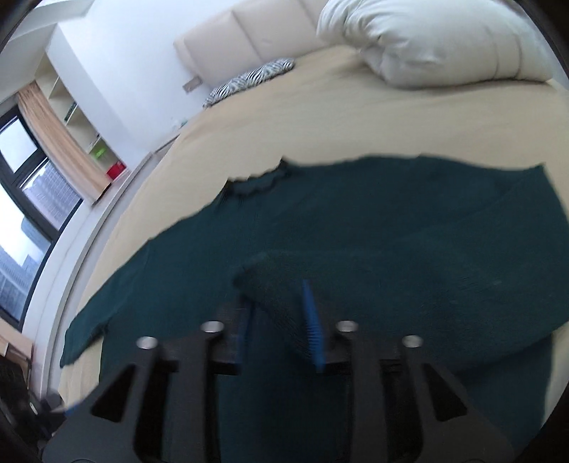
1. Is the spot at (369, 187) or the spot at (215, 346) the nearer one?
The spot at (215, 346) is closer to the camera.
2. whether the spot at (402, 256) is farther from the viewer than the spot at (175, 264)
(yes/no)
No
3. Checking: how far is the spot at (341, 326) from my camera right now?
Around 0.08 m.
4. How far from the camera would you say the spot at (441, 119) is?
The depth is 0.24 m.
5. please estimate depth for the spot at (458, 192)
The depth is 0.16 m.
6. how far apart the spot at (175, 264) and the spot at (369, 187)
Just about 0.26 m.
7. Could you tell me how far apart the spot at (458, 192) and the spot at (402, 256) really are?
Just about 0.09 m.
